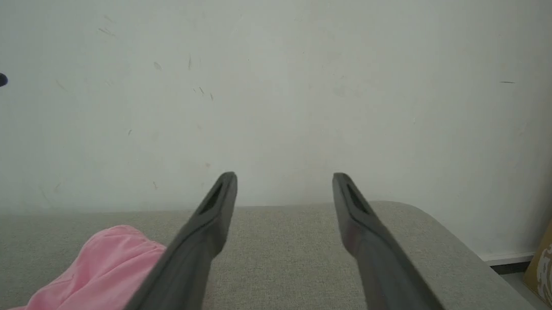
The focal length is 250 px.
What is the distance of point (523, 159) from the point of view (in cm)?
60.8

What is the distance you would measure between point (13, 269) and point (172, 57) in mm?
404

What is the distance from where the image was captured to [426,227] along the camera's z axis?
439 mm

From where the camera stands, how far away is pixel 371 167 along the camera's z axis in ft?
1.983

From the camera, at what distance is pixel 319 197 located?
2.068 feet

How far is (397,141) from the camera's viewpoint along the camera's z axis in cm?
58.0

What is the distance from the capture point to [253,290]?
0.959ft

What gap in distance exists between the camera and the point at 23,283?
0.975ft

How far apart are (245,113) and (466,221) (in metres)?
0.670

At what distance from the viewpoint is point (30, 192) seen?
23.39 inches

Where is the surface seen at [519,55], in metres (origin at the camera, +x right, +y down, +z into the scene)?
(0.541, -0.221, 0.510)

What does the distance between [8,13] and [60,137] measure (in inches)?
9.88

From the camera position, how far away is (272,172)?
599mm

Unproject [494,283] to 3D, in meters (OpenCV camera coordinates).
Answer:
(0.291, 0.173, 0.316)

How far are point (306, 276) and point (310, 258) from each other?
1.36 inches

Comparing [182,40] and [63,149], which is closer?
[182,40]

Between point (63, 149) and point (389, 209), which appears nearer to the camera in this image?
point (389, 209)

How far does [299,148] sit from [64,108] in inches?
19.93

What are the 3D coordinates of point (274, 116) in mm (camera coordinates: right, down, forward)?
(-3, -84, 547)

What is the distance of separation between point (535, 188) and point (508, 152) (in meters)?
0.162

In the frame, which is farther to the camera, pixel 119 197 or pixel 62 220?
pixel 119 197
